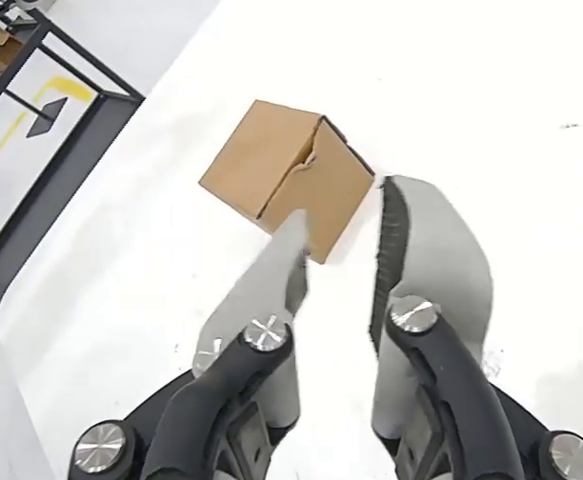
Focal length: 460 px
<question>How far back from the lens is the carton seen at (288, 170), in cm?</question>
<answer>The carton seen at (288, 170) lies at roughly 30.7 cm from the camera.</answer>
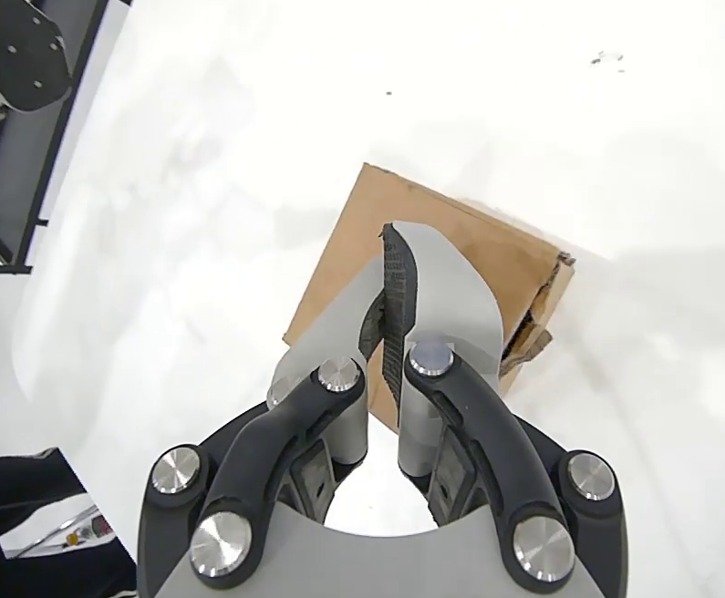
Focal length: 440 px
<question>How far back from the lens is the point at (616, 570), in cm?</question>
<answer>The point at (616, 570) lies at roughly 6.4 cm from the camera.</answer>
